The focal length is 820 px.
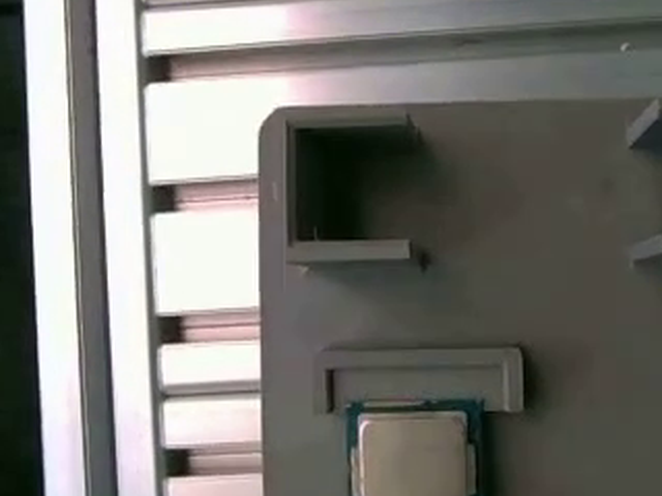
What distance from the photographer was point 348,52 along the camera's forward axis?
0.25 meters

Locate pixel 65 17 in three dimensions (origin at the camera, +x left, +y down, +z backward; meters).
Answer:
(0.081, -0.071, -0.267)

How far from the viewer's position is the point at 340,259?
0.20m

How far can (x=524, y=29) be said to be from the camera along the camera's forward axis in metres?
0.24

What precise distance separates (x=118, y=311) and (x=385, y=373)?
0.284ft

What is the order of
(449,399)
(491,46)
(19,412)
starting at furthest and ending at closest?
(19,412)
(491,46)
(449,399)

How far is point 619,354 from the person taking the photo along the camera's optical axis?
0.23 metres

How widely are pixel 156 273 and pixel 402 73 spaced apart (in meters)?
0.10

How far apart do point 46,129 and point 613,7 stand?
0.18m

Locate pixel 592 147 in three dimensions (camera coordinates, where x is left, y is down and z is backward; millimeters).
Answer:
(-76, -29, -230)

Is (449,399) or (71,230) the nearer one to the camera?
(449,399)

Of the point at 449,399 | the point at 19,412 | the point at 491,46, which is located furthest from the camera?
the point at 19,412

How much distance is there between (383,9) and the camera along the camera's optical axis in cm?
25.0

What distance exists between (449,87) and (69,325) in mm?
136

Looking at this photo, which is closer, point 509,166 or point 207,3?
point 509,166

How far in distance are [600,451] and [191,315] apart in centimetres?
12.9

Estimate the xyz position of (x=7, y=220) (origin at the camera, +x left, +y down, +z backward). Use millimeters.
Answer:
(445, -38, -1211)

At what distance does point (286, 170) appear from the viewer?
0.21m

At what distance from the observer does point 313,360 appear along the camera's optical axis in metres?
0.23

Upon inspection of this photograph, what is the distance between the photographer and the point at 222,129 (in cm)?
25.7

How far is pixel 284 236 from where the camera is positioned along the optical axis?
0.670 ft

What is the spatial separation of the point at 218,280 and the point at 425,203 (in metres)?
0.07
